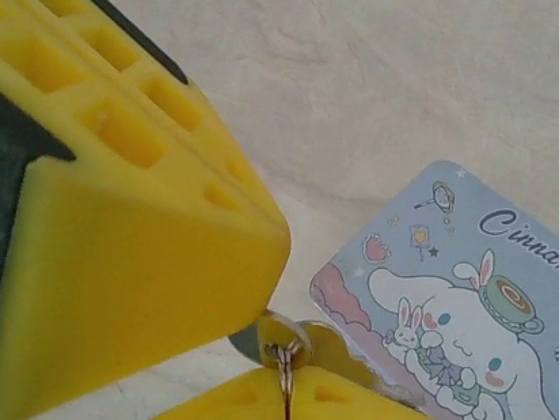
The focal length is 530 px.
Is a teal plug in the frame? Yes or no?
no
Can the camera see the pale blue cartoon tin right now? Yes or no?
yes
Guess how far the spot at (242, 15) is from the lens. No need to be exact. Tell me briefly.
Depth: 540 mm.
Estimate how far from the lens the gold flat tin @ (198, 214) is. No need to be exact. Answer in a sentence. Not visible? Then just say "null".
null
